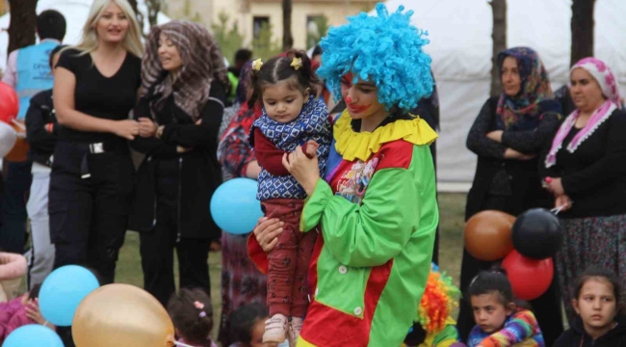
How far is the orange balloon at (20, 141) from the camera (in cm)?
1382.7
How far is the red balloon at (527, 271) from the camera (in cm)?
1001.1
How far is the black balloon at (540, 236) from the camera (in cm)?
984.1
